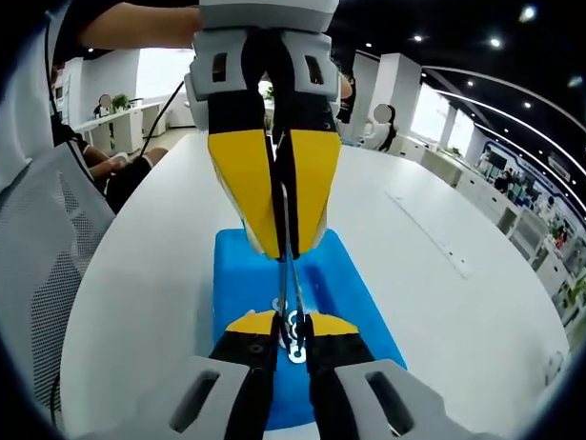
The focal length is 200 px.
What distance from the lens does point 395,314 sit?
7.53 inches

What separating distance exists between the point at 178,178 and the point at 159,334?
318 millimetres

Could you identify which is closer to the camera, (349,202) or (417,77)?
(349,202)

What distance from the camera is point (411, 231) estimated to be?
34.4cm

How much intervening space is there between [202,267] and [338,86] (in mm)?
212

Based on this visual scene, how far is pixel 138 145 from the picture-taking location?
8.115 feet

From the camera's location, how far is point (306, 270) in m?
0.227

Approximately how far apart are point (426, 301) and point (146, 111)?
4.423 m

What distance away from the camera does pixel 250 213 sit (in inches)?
2.67

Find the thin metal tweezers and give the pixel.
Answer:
(284, 266)

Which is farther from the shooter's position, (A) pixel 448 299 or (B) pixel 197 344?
(A) pixel 448 299

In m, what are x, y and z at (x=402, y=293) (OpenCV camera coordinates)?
(0.140, 0.094, 0.217)

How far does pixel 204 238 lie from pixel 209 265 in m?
0.047

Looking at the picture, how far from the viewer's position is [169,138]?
9.876ft

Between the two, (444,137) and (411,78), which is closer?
(411,78)

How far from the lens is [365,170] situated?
1.921 feet

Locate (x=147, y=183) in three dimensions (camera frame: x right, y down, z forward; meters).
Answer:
(-0.297, -0.076, 0.328)

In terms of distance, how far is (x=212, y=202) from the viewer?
0.311 meters
